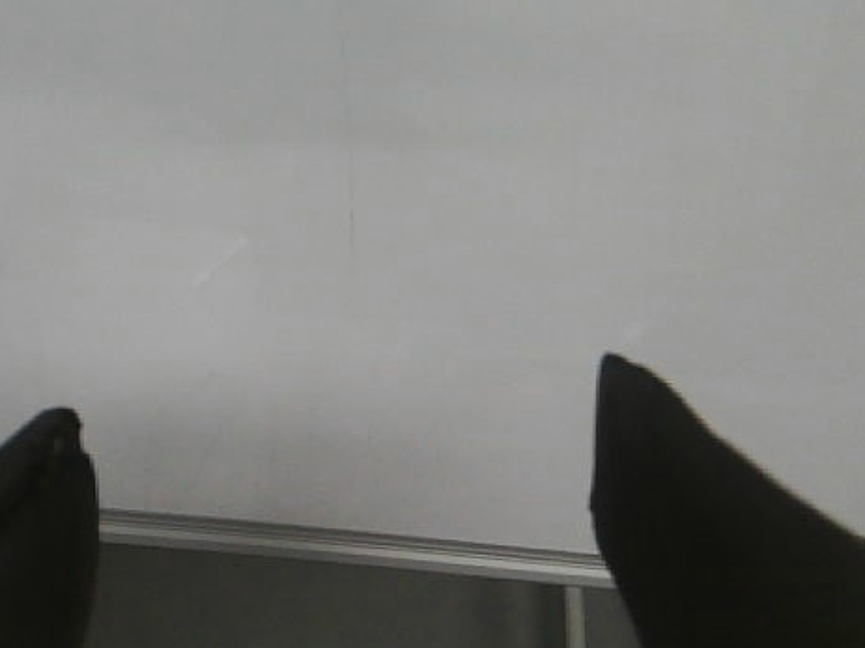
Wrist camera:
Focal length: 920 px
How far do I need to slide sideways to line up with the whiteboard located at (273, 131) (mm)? Left 24 mm.
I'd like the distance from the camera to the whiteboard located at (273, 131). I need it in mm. 306 mm.
